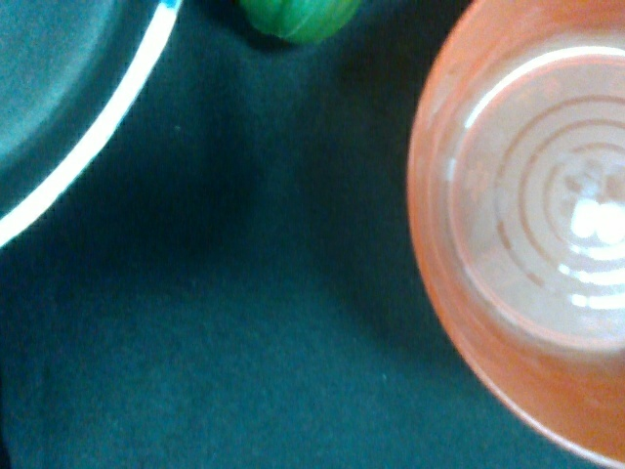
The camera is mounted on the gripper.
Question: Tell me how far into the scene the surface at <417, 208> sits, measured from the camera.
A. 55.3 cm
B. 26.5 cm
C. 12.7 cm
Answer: C.

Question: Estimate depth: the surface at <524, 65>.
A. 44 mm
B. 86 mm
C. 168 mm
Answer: C.

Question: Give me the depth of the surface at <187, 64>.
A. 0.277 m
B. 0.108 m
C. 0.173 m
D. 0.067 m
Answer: C.

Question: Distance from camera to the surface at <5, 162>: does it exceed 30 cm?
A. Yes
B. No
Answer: B.

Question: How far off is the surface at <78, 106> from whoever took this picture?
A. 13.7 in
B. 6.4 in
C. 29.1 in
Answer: B.

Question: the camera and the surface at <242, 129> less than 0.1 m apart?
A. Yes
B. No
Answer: B.

